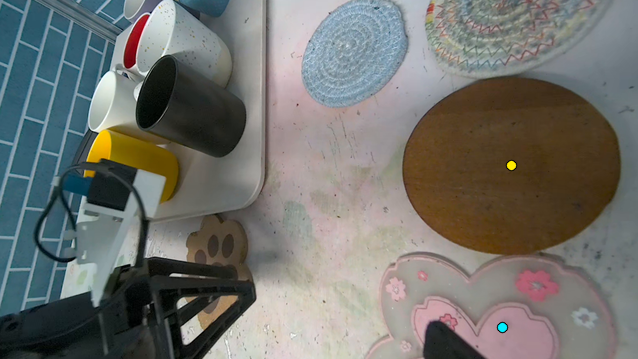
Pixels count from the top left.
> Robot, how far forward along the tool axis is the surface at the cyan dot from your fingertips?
To be level with the surface at the cyan dot, the gripper must still advance 2.0 inches.
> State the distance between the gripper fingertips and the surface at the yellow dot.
The distance separating the surface at the yellow dot from the fingertips is 6.9 inches.
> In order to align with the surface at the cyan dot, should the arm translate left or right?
To reach the surface at the cyan dot, the hand has to go right.
